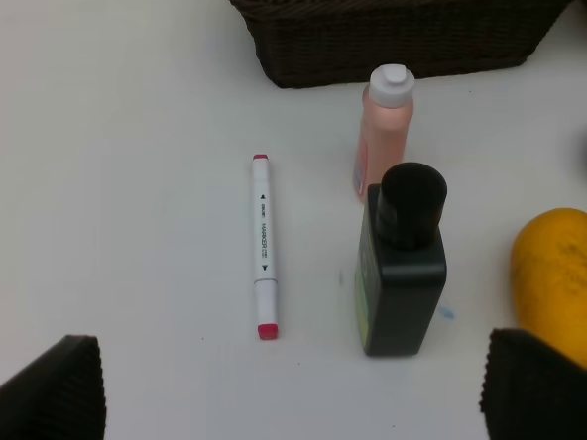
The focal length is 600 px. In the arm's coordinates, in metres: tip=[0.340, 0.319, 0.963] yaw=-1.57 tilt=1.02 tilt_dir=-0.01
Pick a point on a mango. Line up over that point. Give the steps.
Mango: at (552, 273)
Spot straight below the gripper: below the image
Offset right in the image ≈ 0.164 m
Offset up in the image ≈ 0.124 m
Image right, in the arm's axes = (cos(yaw), sin(yaw)) = (cos(-1.57), sin(-1.57)) = (0.001, -1.000)
Image up, in the arm's axes = (-sin(yaw), cos(yaw)) = (1.000, 0.001)
Move = offset right · image right + offset up · image up = 0.164 · (0.001, -1.000) + 0.124 · (1.000, 0.001) = (0.124, -0.164) m
Target = tip + move = (0.340, 0.319) + (0.124, -0.164) = (0.464, 0.155) m
Distance to move = √(0.124² + (-0.164)²) = 0.206 m
Lined up before the move (within 0.02 m)? 0.206 ≥ 0.02, so no
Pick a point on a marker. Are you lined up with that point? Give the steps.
Marker: at (265, 247)
Spot straight below the gripper: below the image
Offset right in the image ≈ -0.004 m
Offset up in the image ≈ 0.169 m
Image right, in the arm's axes = (cos(yaw), sin(yaw)) = (cos(-1.57), sin(-1.57)) = (0.001, -1.000)
Image up, in the arm's axes = (-sin(yaw), cos(yaw)) = (1.000, 0.001)
Move = offset right · image right + offset up · image up = -0.004 · (0.001, -1.000) + 0.169 · (1.000, 0.001) = (0.169, 0.004) m
Target = tip + move = (0.340, 0.319) + (0.169, 0.004) = (0.509, 0.323) m
Distance to move = √(0.169² + 0.004²) = 0.169 m
Lined up (within 0.02 m)? 0.169 ≥ 0.02, so no
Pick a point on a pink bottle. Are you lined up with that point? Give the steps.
Pink bottle: at (386, 128)
Spot straight below the gripper: below the image
Offset right in the image ≈ 0.073 m
Offset up in the image ≈ 0.216 m
Image right, in the arm's axes = (cos(yaw), sin(yaw)) = (cos(-1.57), sin(-1.57)) = (0.001, -1.000)
Image up, in the arm's axes = (-sin(yaw), cos(yaw)) = (1.000, 0.001)
Move = offset right · image right + offset up · image up = 0.073 · (0.001, -1.000) + 0.216 · (1.000, 0.001) = (0.216, -0.073) m
Target = tip + move = (0.340, 0.319) + (0.216, -0.073) = (0.556, 0.246) m
Distance to move = √(0.216² + (-0.073)²) = 0.228 m
Lined up (within 0.02 m)? 0.228 ≥ 0.02, so no
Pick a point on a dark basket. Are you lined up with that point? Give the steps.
Dark basket: at (399, 15)
Spot straight below the gripper: below the image
Offset right in the image ≈ 0.097 m
Offset up in the image ≈ 0.338 m
Image right, in the arm's axes = (cos(yaw), sin(yaw)) = (cos(-1.57), sin(-1.57)) = (0.001, -1.000)
Image up, in the arm's axes = (-sin(yaw), cos(yaw)) = (1.000, 0.001)
Move = offset right · image right + offset up · image up = 0.097 · (0.001, -1.000) + 0.338 · (1.000, 0.001) = (0.338, -0.097) m
Target = tip + move = (0.340, 0.319) + (0.338, -0.097) = (0.678, 0.222) m
Distance to move = √(0.338² + (-0.097)²) = 0.352 m
Lined up (within 0.02 m)? 0.352 ≥ 0.02, so no
